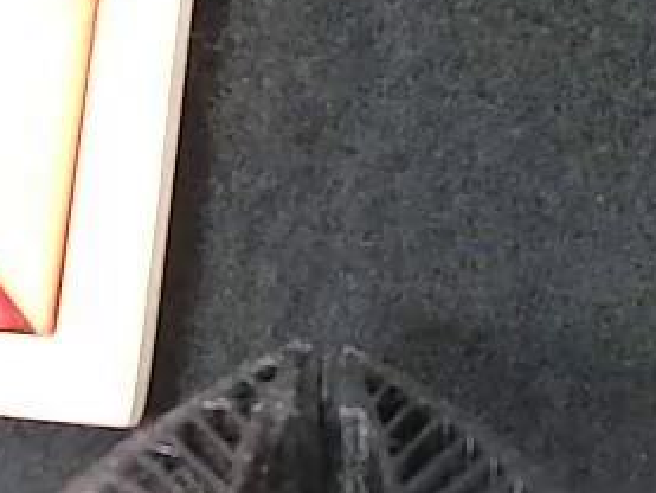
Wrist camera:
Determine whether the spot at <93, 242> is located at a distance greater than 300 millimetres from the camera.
No.

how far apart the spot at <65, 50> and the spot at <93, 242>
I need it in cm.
2.5 centimetres.

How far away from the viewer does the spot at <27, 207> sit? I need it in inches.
5.3 inches.

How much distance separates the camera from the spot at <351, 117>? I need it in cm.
13.8 centimetres.

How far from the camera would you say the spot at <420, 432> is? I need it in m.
0.115 metres.

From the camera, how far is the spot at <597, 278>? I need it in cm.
13.7 centimetres.

